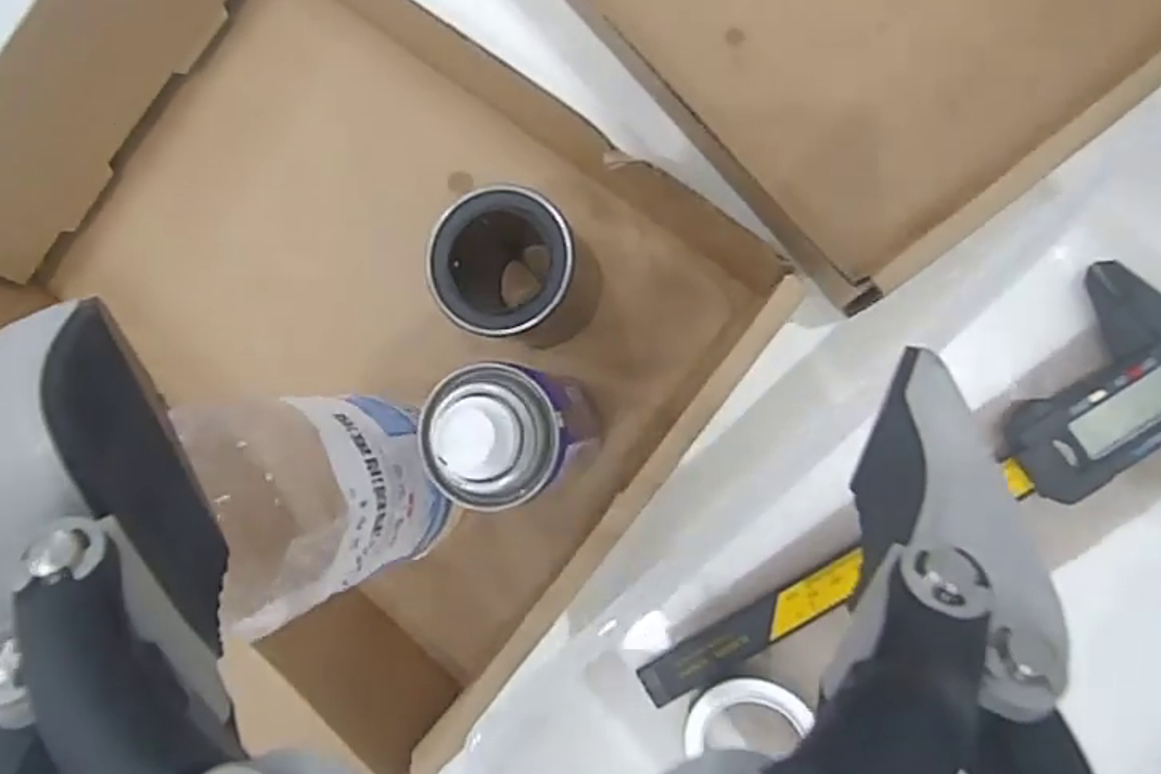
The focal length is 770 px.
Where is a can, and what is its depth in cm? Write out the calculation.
Pixel: (499, 434)
Edges: (459, 369), (547, 487)
Apparent size = sqrt((547 - 459)^2 + (487 - 369)^2) = 147 px
Real size ≈ 4.2 cm
Depth = focal length * real size / apparent size = 770 * 4.2 / 147 = 22.0 cm
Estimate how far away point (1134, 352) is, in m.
0.26
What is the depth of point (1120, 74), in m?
0.28
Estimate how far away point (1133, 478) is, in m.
0.26
